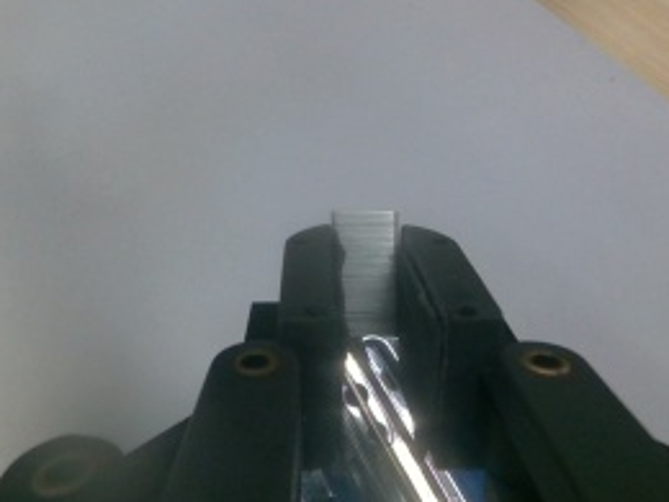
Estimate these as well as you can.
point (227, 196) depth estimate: 237 mm
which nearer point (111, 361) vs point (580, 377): Point (580, 377)
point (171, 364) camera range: 198 mm
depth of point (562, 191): 227 mm
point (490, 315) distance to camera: 74 mm
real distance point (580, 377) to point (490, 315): 13 mm
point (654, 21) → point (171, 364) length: 311 mm
